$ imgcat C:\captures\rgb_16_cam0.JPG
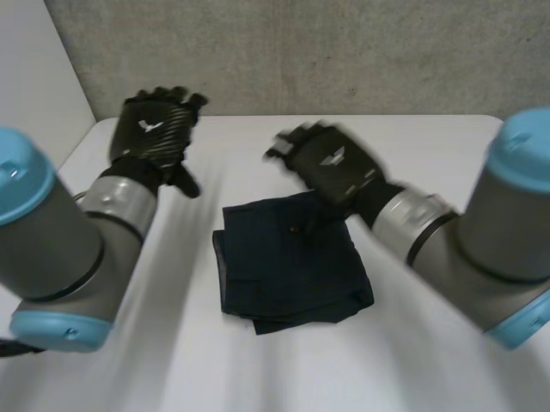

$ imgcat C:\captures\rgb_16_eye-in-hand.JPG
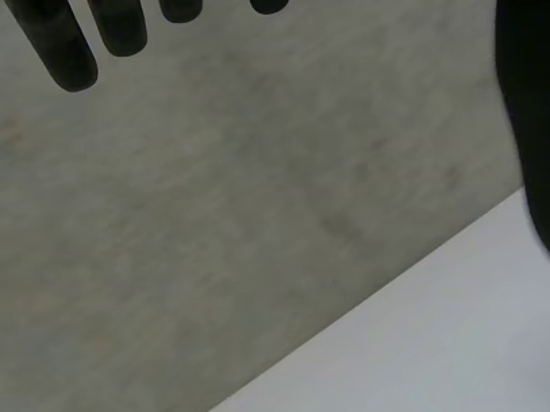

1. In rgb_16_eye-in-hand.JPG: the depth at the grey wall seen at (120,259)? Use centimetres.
63.6 centimeters.
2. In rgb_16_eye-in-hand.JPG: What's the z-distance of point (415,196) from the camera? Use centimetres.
72.4 centimeters.
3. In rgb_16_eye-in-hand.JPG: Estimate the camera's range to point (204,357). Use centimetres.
65.9 centimeters.
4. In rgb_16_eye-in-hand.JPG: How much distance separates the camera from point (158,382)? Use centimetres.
64.6 centimeters.
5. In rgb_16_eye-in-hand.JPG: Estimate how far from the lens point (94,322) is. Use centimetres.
62.9 centimeters.
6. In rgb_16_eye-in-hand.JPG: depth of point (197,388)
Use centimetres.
65.6 centimeters.
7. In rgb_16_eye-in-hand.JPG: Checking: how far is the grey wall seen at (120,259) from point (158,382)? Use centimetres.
15.9 centimeters.
